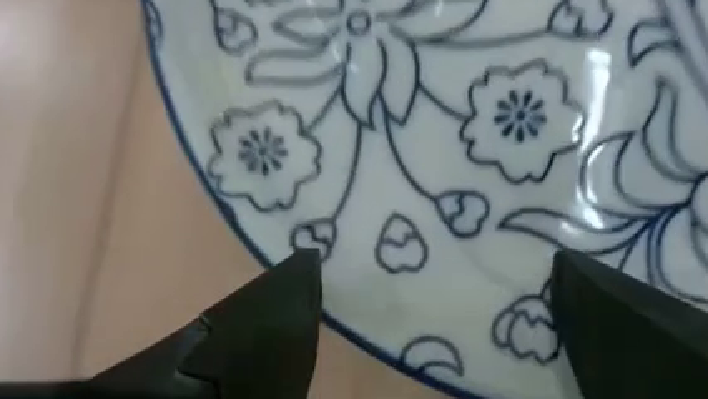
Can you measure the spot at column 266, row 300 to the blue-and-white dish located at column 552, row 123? 6.8 cm.
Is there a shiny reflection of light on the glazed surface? Yes, there is a bright glare
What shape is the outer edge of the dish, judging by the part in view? Curved, like a circle
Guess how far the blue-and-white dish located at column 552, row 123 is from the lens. 10.9 cm.
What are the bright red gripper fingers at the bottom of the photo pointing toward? The fingers are black, not red; they point toward the dish
